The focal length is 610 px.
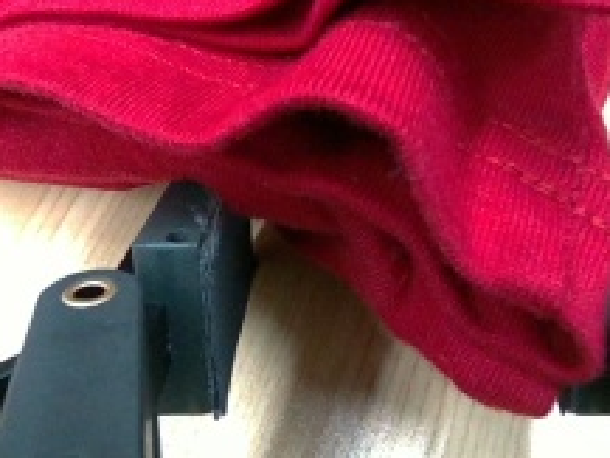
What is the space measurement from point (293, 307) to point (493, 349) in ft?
0.131

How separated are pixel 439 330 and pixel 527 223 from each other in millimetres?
19

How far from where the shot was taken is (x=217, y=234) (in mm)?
82

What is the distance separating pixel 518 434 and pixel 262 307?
0.046 metres

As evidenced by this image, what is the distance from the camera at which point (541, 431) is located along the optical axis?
98mm

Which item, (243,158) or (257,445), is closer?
(243,158)

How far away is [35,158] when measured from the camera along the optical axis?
0.094m

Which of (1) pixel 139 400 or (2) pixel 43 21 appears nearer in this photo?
(1) pixel 139 400

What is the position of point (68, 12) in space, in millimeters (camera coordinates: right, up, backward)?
(-36, 33, -91)

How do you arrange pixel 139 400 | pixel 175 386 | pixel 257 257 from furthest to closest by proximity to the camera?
1. pixel 257 257
2. pixel 175 386
3. pixel 139 400

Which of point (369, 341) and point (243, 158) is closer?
point (243, 158)

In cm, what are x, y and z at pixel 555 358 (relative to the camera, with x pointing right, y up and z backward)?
(3.0, -1.6, -7.4)

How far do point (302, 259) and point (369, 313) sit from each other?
0.050 ft

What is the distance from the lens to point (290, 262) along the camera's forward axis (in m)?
0.103

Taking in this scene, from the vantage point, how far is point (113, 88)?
79 mm

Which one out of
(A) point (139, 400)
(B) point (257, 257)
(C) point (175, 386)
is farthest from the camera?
(B) point (257, 257)

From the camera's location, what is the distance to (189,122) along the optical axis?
0.249ft

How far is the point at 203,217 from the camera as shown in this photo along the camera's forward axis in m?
0.079

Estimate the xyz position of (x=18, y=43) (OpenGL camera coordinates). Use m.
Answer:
(-0.041, 0.027, -0.087)

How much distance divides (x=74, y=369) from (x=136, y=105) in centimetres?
3.4

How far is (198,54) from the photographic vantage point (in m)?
0.084

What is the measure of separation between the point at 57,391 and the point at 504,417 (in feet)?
0.230

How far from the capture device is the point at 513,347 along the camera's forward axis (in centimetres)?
7.5
